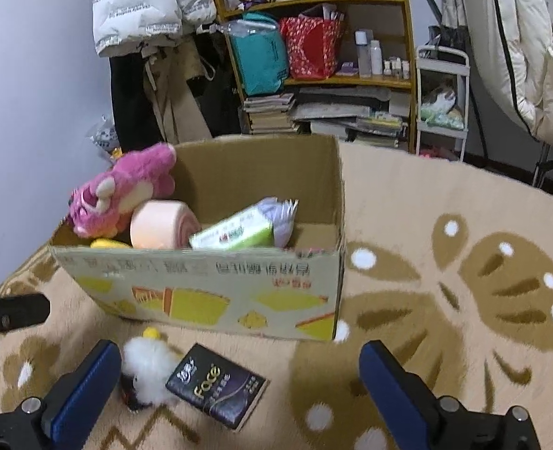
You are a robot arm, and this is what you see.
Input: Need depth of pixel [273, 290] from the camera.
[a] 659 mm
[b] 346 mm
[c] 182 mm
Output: c
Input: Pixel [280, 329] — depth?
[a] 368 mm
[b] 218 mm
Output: b
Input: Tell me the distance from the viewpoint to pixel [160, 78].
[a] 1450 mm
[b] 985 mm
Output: b
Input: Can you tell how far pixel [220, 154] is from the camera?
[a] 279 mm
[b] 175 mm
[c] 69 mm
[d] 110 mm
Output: a
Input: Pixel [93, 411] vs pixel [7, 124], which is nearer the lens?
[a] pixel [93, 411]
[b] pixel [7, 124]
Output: a
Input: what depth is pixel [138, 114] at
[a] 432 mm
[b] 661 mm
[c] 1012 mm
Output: c
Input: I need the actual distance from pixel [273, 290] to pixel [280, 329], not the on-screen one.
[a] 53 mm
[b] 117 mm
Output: a
